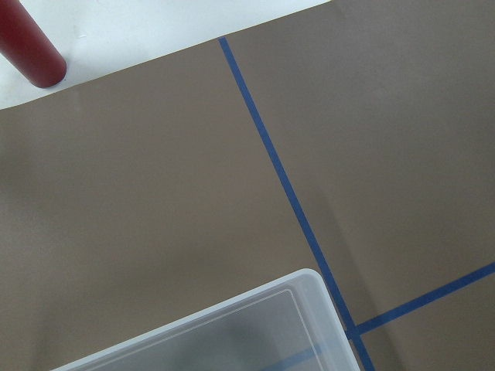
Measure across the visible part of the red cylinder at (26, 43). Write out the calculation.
Actual span ≈ 6.1 cm
Edges: (7, 59), (41, 32)
Span in pixels = sqrt((41 - 7)^2 + (59 - 32)^2) = 43 px
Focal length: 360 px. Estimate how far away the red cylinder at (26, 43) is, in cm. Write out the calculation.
Distance = focal length * actual span / span in pixels = 360 * 6.1 / 43 = 51.1 cm
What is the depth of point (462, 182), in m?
0.439
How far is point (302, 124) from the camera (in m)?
0.458
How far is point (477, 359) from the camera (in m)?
0.385
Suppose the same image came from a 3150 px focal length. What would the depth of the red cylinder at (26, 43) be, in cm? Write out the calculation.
Distance = focal length * actual span / span in pixels = 3150 * 6.1 / 43 = 446.9 cm
